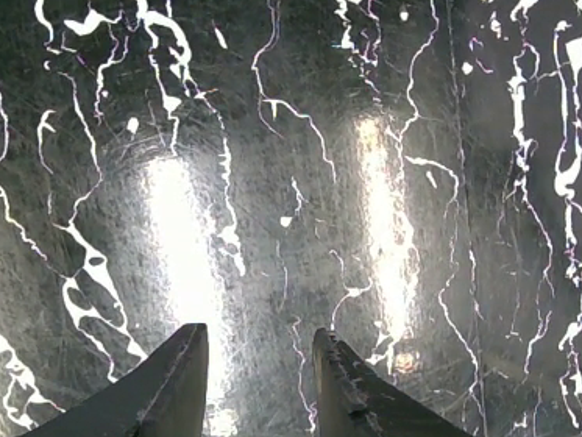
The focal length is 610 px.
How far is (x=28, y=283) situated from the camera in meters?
0.27

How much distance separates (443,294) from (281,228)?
112 mm

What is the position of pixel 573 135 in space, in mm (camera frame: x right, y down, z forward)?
(174, -51, 386)

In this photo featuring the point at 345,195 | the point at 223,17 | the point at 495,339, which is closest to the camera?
the point at 223,17

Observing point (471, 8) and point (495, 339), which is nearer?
point (471, 8)

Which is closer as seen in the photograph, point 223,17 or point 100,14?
point 100,14

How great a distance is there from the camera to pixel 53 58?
268 millimetres

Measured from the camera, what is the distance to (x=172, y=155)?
0.958 ft

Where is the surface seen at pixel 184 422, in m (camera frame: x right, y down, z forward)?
(-0.017, 0.033, 0.095)

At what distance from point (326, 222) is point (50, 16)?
0.541 feet

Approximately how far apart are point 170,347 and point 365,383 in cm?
4.0

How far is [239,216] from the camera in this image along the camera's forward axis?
1.010ft

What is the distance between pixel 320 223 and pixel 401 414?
0.24 meters

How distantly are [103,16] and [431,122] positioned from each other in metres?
0.18

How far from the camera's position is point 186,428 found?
3.82 inches

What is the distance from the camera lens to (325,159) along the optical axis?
0.32 metres

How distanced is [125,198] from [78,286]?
47mm

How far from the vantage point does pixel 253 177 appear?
1.013 ft

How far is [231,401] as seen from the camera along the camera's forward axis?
1.040ft

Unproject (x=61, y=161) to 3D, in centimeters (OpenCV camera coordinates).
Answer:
(-10.4, -2.6, 27.3)

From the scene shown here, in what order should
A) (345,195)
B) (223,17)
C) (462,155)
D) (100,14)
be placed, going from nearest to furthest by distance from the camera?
(100,14) < (223,17) < (345,195) < (462,155)

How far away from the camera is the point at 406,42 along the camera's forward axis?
1.095ft

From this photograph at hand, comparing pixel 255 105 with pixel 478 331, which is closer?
pixel 255 105
